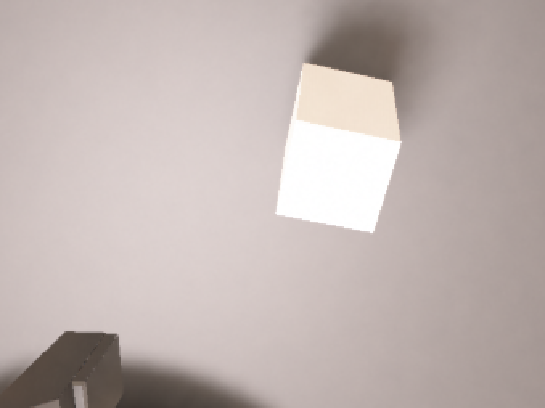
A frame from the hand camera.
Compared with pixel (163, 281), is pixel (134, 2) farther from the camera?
nope

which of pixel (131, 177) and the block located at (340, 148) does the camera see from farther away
pixel (131, 177)

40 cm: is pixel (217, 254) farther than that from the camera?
nope

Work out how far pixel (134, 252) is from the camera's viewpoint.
27.2 cm

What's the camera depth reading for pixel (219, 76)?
23.0 cm

